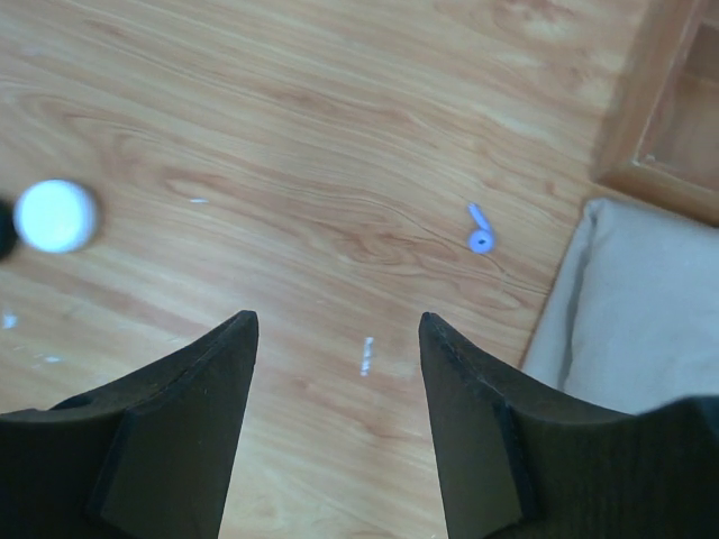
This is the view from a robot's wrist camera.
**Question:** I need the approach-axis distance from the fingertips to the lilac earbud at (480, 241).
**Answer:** The lilac earbud at (480, 241) is 11.6 centimeters ahead.

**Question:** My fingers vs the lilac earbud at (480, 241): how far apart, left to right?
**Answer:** Around 8.8 centimeters right.

